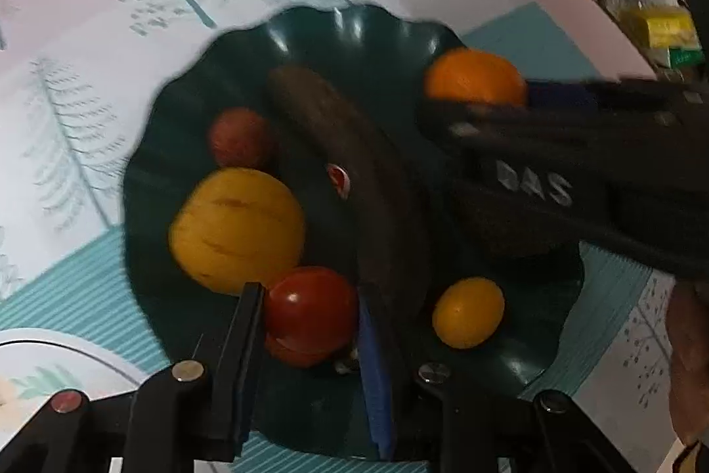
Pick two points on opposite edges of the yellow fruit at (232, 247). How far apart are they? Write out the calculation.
True span ~ 4.9 cm
Edge pixels: (207, 287), (276, 179)
Span in the image = sqrt((276 - 207)**2 + (287 - 179)**2) = 128 px
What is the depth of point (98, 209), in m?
0.19
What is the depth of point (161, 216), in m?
0.17
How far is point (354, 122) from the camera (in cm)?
17.9
